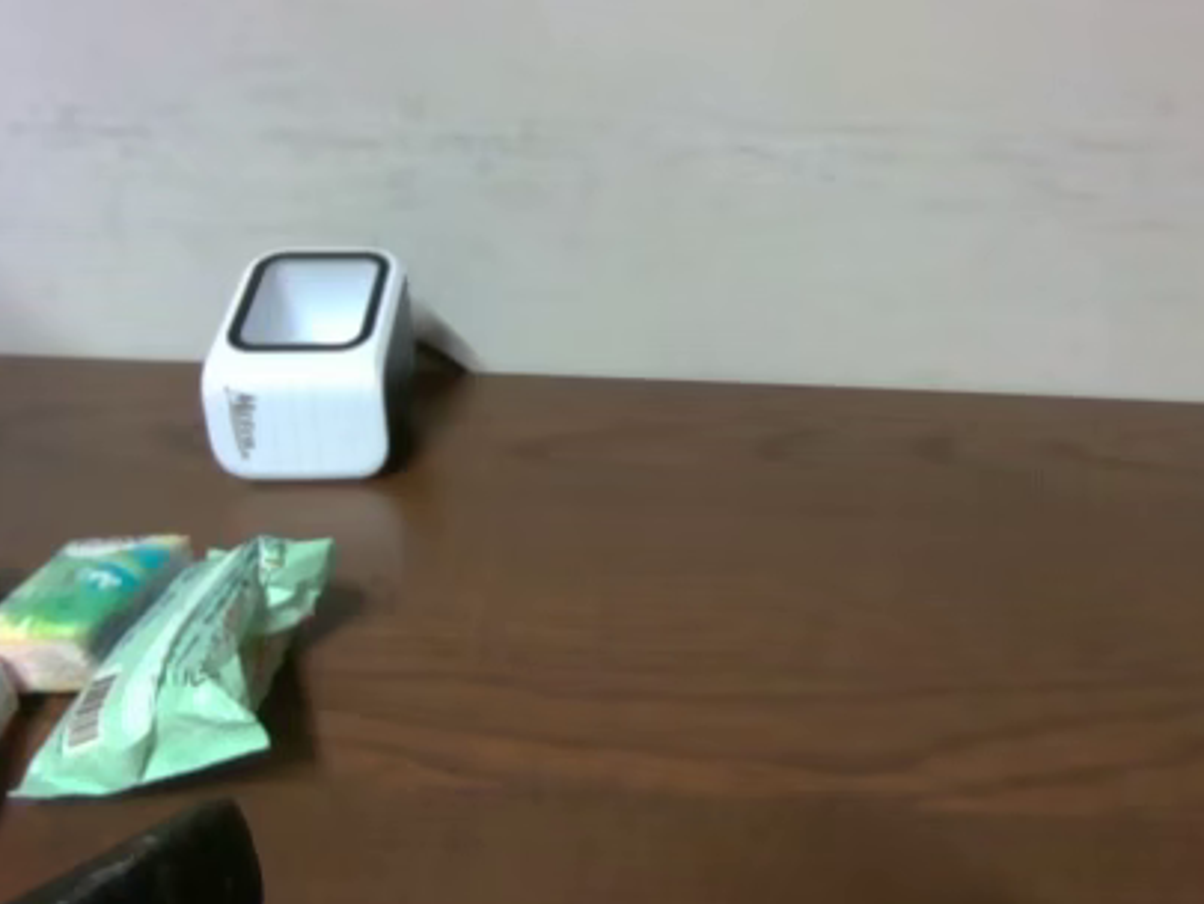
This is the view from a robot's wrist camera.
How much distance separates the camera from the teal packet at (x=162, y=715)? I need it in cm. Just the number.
29.8
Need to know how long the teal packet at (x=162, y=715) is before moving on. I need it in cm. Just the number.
10.5
